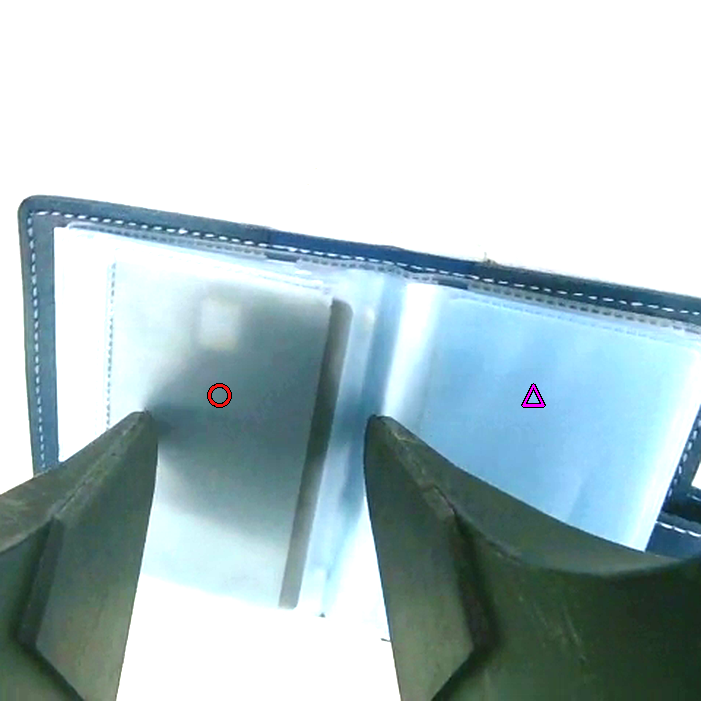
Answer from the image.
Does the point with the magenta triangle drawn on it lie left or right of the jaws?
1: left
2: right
2
